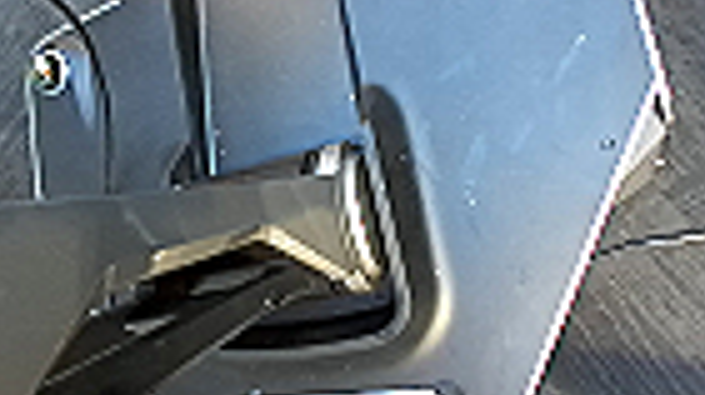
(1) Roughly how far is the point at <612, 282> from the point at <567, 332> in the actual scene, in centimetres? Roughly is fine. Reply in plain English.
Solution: The distance from the point at <612, 282> to the point at <567, 332> is 9 centimetres.
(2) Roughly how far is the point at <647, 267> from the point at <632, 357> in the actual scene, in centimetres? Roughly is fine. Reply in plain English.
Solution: The distance from the point at <647, 267> to the point at <632, 357> is 12 centimetres.
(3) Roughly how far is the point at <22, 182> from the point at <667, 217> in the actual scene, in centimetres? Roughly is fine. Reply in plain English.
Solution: The distance from the point at <22, 182> to the point at <667, 217> is 114 centimetres.
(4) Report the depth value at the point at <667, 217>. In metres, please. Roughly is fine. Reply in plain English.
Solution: Looking through the camera, the point at <667, 217> is about 0.59 metres away.
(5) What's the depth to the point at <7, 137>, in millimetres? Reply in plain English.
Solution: The camera is separated from the point at <7, 137> by 880 millimetres.
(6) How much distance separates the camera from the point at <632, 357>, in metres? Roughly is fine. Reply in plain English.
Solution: The camera is separated from the point at <632, 357> by 0.59 metres.
